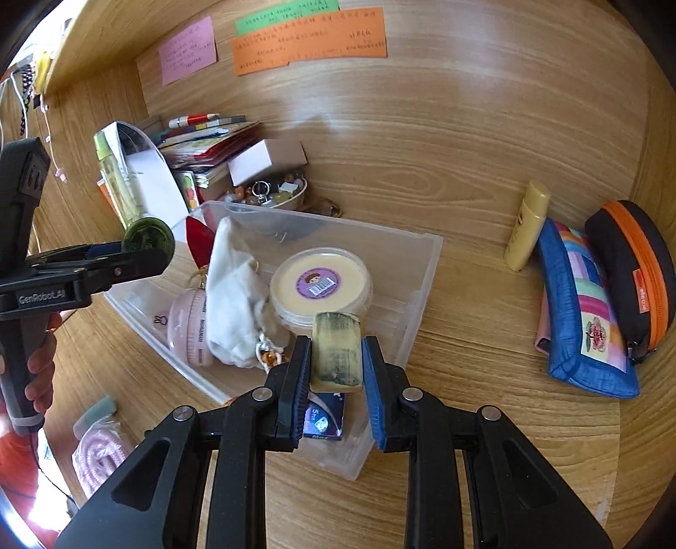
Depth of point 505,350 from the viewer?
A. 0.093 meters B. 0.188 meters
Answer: B. 0.188 meters
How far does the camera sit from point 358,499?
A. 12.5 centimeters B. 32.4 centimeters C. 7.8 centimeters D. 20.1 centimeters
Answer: A. 12.5 centimeters
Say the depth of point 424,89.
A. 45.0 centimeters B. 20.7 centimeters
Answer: B. 20.7 centimeters
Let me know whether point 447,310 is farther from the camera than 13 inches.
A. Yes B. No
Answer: B. No
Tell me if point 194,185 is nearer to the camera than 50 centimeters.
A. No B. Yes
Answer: B. Yes
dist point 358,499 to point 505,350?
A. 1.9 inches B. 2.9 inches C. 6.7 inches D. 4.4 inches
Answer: C. 6.7 inches
